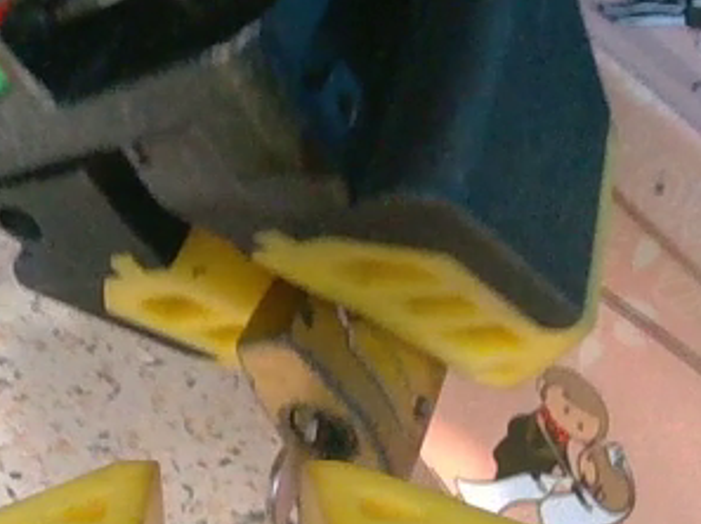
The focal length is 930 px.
real distance the surface at (x=428, y=237) to the surface at (x=440, y=55) (centimeters):
2
real distance the surface at (x=359, y=371) to the surface at (x=548, y=324) (centimeters):
2
real distance the surface at (x=225, y=218) to the surface at (x=102, y=46) (centimeters):
2
